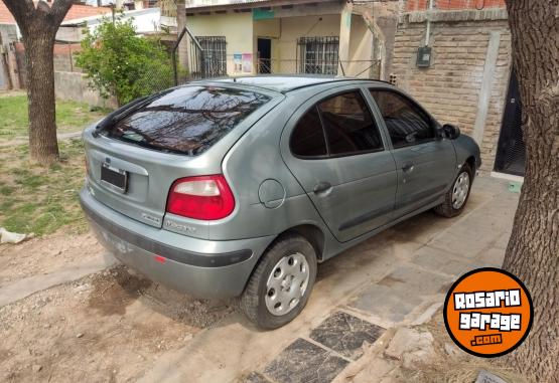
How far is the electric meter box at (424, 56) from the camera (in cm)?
686.7
